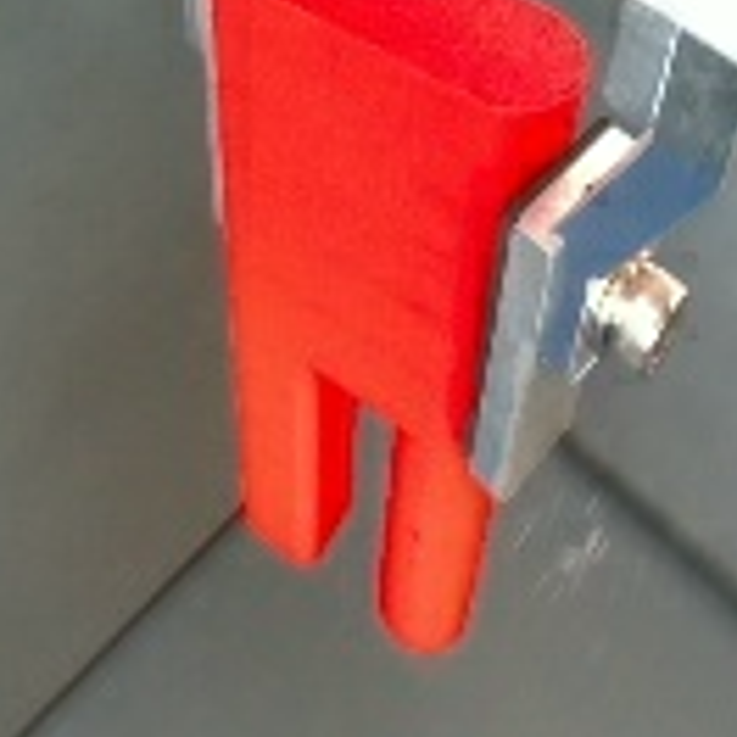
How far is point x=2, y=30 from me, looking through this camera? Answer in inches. Roughly 14.4 in.
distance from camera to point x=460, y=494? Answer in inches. Roughly 6.0 in.
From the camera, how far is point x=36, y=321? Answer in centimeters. Roughly 37.4 cm.
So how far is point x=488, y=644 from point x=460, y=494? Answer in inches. Roughly 10.8 in.
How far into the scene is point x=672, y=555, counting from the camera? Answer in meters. Roughly 0.442 m.
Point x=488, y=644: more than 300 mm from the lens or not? Yes.
